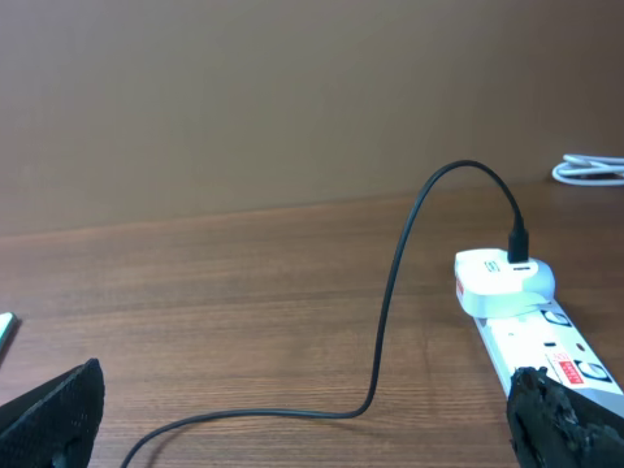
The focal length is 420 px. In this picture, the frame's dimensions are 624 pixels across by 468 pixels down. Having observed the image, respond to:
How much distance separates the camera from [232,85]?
22.01 inches

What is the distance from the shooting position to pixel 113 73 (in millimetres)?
553

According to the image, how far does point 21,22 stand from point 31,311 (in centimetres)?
36.3

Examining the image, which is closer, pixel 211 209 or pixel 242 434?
pixel 242 434

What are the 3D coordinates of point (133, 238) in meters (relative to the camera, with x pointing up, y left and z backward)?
(-0.007, 0.261, -0.612)

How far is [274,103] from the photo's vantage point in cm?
57.0

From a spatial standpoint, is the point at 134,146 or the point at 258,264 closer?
the point at 258,264

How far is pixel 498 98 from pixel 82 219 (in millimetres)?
640

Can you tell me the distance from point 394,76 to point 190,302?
38.0 cm

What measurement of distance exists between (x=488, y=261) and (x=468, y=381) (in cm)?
9.5

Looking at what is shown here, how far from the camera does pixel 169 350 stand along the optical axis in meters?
0.384

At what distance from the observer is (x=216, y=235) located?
0.581 metres

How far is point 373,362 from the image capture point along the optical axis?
1.076 feet

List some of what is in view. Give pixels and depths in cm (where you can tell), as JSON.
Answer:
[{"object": "white adapter", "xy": [503, 280], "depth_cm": 32.4}, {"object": "socket", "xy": [545, 345], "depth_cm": 30.0}, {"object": "cable", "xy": [382, 312]}]

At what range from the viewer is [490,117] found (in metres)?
0.575

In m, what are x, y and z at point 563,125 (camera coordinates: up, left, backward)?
(0.149, -0.345, -0.579)

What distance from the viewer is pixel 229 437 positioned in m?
0.295

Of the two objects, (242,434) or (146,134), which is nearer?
(242,434)
